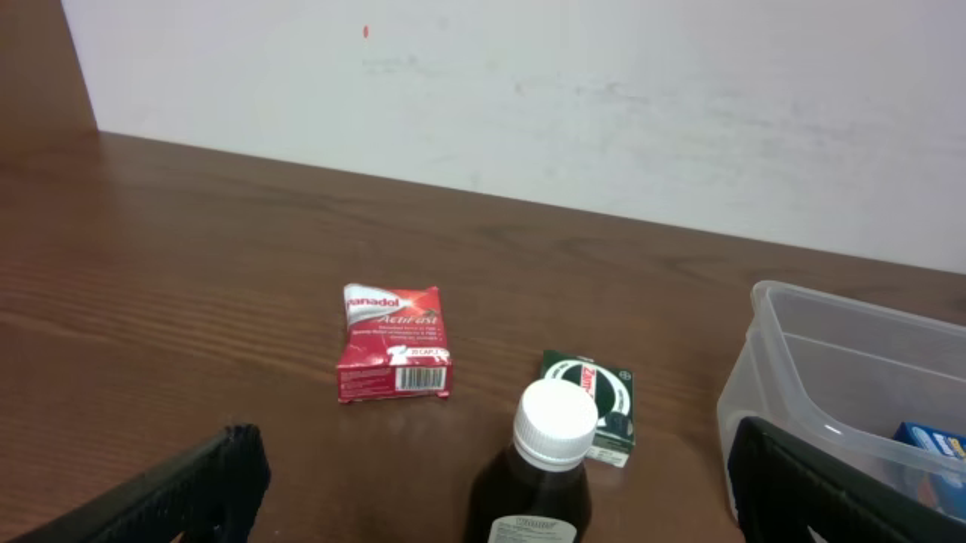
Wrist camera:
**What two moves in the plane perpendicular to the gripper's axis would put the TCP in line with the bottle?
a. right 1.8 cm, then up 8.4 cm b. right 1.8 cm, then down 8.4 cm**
b. right 1.8 cm, then down 8.4 cm

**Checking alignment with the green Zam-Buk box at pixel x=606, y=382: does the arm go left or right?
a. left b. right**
b. right

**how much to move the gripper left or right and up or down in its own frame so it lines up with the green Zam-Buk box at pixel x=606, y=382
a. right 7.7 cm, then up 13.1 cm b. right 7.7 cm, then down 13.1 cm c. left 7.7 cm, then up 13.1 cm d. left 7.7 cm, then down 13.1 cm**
b. right 7.7 cm, then down 13.1 cm

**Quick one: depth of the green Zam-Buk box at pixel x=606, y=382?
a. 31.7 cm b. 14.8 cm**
a. 31.7 cm

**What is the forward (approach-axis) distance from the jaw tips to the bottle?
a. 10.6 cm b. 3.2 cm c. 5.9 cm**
c. 5.9 cm

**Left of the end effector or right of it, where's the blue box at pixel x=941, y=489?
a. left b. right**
b. right

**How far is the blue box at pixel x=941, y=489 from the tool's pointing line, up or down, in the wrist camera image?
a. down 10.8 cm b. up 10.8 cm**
a. down 10.8 cm

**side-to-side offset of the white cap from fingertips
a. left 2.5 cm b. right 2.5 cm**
b. right 2.5 cm

